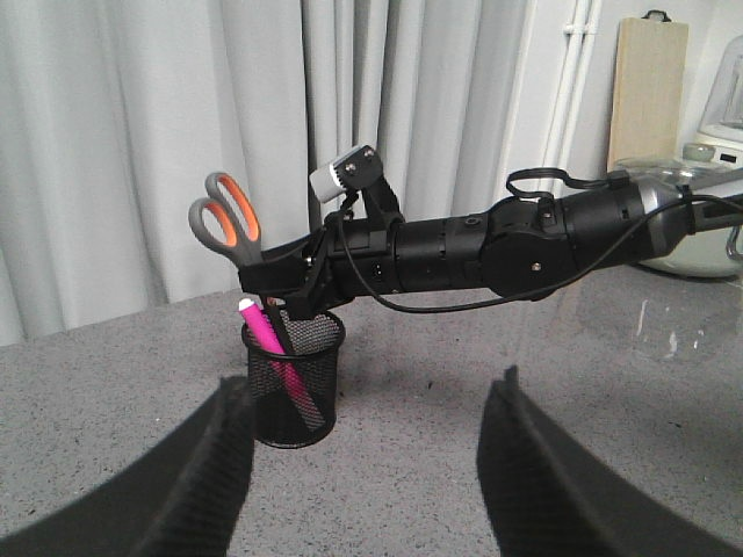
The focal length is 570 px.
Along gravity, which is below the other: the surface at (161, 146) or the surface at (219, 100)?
It's the surface at (161, 146).
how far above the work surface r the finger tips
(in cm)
I'd estimate 28.3 cm.
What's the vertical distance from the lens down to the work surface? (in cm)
The camera is at 36.0 cm.
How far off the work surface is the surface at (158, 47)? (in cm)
It's 29.7 cm up.
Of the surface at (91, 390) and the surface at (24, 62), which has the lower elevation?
The surface at (91, 390) is lower.
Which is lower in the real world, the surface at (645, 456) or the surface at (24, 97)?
The surface at (645, 456) is lower.
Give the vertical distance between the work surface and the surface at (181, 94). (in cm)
It's 25.1 cm up.
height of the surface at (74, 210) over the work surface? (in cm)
Its height is 13.9 cm.
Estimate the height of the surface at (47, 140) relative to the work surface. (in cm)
Its height is 21.3 cm.
